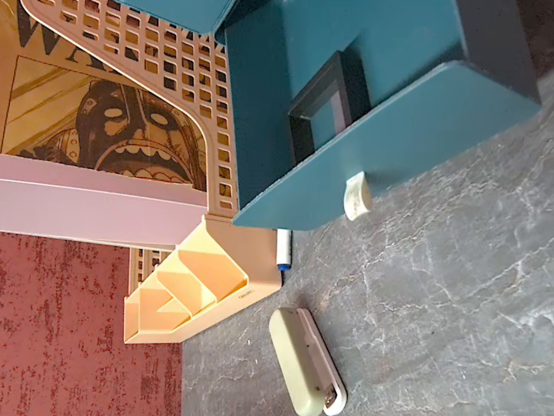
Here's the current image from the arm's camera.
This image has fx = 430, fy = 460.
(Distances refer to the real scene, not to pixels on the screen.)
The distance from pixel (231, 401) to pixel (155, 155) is 30.7 cm.
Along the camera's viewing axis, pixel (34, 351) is 67.8 cm out.
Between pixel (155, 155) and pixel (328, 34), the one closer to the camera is pixel (328, 34).
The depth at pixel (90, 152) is 44.6 cm.
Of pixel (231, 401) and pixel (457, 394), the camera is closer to pixel (457, 394).
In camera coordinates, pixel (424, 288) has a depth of 31.7 cm.
